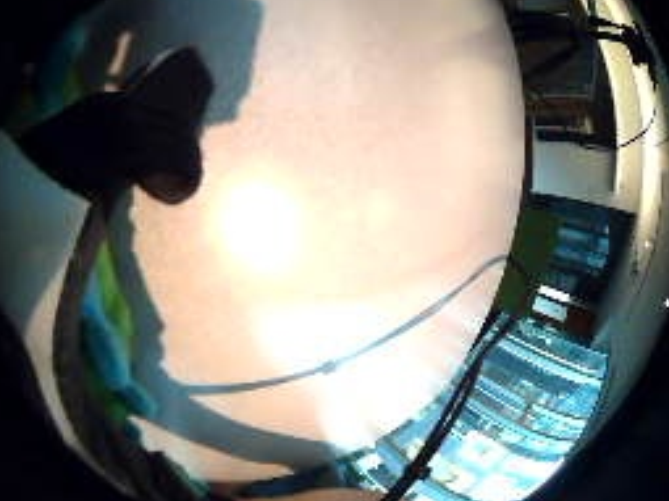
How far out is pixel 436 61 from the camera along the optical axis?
57mm

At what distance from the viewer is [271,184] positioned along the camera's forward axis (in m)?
0.049

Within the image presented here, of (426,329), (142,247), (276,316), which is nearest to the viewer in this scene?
(142,247)

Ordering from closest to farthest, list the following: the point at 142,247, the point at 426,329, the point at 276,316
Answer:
the point at 142,247
the point at 276,316
the point at 426,329

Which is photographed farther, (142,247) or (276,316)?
(276,316)

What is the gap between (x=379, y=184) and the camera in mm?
61

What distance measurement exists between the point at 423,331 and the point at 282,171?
12.8 cm

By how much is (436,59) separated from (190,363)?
158mm

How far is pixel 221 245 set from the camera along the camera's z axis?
1.90 inches

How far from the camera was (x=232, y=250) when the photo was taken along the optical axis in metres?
0.050

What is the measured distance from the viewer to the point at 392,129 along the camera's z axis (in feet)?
0.189

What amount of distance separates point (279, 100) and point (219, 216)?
0.035m

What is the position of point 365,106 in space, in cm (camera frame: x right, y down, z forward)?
(1.1, -4.5, 5.2)

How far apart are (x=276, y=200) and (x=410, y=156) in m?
0.049

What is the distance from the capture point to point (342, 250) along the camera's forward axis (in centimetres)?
6.3

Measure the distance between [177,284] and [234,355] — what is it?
0.030 m

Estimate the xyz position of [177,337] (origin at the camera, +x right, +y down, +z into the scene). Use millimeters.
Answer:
(-49, 30, 50)

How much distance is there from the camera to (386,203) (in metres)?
0.064

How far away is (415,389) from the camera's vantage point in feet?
0.551

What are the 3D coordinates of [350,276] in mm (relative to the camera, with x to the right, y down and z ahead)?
(5, 9, 67)

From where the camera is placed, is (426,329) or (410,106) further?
(426,329)

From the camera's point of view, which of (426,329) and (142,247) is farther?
(426,329)
